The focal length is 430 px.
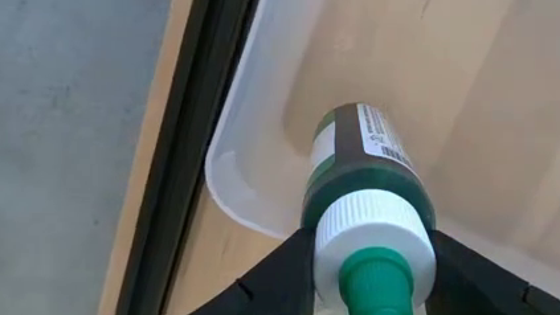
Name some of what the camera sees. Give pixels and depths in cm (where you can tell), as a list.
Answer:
- small green bottle [362,170]: 9.6 cm
- clear plastic tub [535,103]

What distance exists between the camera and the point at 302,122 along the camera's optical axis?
7.71 inches

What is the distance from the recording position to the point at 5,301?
57.08 inches

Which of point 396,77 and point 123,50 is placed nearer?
point 396,77

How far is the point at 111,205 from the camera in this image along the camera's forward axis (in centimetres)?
125.9

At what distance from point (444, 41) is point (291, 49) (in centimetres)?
6.5

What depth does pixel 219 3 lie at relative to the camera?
0.597ft

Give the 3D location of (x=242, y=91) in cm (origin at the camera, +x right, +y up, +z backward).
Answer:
(-1.5, 2.8, -19.0)

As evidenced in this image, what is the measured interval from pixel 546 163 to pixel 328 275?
14.2cm

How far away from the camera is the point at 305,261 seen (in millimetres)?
85

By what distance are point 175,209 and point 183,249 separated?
0.034m

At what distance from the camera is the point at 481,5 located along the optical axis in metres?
0.167

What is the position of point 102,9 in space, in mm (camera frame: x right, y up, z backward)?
(-432, 362, -1117)

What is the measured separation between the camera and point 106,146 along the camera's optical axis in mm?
1214

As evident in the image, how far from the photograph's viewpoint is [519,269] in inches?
7.46

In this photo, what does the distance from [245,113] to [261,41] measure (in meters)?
0.032

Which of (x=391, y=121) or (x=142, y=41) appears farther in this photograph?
(x=142, y=41)

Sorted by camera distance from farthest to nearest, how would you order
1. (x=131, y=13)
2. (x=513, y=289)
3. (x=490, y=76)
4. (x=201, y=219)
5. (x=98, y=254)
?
1. (x=98, y=254)
2. (x=131, y=13)
3. (x=201, y=219)
4. (x=490, y=76)
5. (x=513, y=289)
